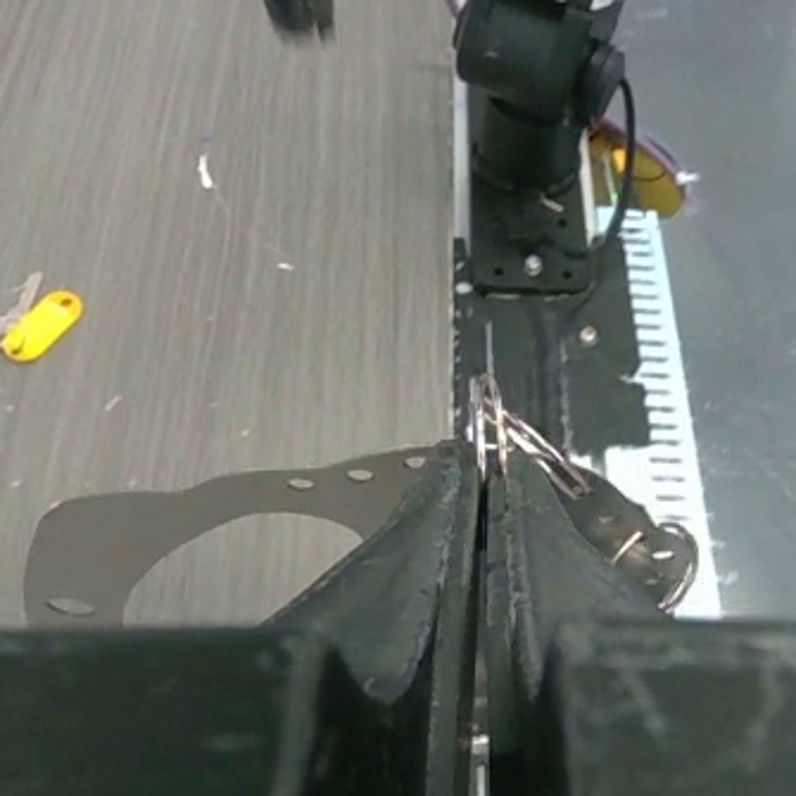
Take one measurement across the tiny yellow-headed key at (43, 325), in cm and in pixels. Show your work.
Real size ~ 4.8 cm
Edge pixels: (10, 359), (73, 295)
Size in the image = sqrt((73 - 10)**2 + (359 - 295)**2) = 90 px
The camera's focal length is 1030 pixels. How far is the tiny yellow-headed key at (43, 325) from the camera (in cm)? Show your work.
Depth = focal length * real size / size in the image = 1030 * 4.8 / 90 = 54.9 cm
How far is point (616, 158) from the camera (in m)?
0.673
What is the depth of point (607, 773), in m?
0.033
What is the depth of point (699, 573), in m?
0.507
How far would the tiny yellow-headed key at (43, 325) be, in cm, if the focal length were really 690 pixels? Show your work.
Depth = focal length * real size / size in the image = 690 * 4.8 / 90 = 36.8 cm
